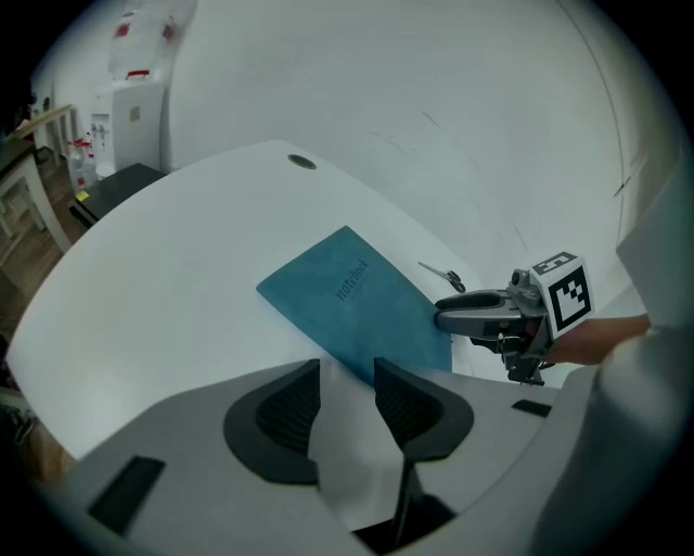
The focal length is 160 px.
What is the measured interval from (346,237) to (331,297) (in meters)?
0.091

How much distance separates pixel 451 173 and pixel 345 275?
0.706 metres

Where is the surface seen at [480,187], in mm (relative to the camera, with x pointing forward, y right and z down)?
(542, 588, -398)

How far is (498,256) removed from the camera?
772 mm

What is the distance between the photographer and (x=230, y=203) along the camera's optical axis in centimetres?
15.8

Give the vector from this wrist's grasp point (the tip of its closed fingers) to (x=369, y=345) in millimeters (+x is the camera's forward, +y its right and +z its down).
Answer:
(28, 12, 7)

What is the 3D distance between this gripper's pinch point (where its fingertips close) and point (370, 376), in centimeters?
4.3

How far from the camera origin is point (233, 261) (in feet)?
0.417

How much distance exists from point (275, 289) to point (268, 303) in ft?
0.043

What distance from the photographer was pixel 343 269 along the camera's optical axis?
0.167 metres

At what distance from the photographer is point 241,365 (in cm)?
9.0

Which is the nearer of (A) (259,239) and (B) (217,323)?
(B) (217,323)

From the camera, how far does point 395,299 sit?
17.8cm

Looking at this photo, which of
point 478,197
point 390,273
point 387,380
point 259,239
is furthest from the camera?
point 478,197

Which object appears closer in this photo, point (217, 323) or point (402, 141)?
point (217, 323)

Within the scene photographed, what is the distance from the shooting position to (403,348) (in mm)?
148

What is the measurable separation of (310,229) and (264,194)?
0.084 meters

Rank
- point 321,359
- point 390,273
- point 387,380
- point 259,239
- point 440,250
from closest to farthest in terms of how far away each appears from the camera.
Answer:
point 387,380 < point 321,359 < point 259,239 < point 390,273 < point 440,250

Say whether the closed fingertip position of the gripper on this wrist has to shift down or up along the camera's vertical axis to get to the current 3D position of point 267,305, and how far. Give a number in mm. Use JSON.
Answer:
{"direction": "up", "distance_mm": 31}

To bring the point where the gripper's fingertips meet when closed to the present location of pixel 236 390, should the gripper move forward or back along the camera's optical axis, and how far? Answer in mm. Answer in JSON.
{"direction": "back", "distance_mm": 53}

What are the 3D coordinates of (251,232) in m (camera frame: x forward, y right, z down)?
(0.153, -0.099, -0.047)

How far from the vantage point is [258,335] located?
10.7 centimetres

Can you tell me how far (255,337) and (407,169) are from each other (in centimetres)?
71.3

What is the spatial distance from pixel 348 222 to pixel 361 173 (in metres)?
0.451

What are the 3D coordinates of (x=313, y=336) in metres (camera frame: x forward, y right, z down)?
(0.130, -0.027, 0.048)

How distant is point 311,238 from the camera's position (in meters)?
0.195

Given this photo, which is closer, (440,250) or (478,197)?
(440,250)
